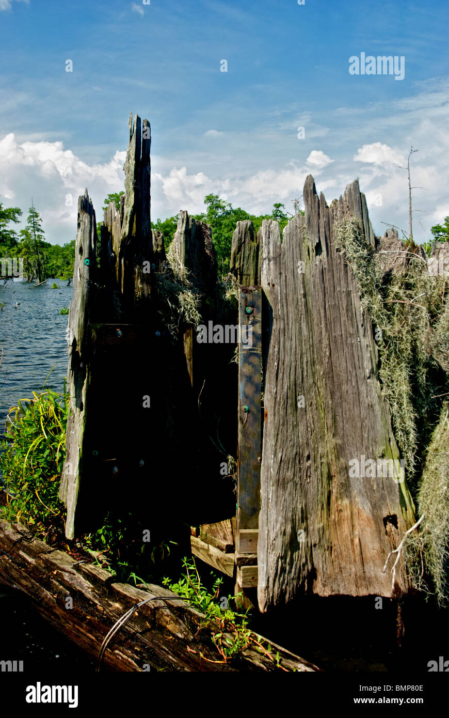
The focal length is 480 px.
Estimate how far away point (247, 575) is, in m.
3.70
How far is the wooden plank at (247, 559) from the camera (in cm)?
372.5
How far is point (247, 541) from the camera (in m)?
3.74
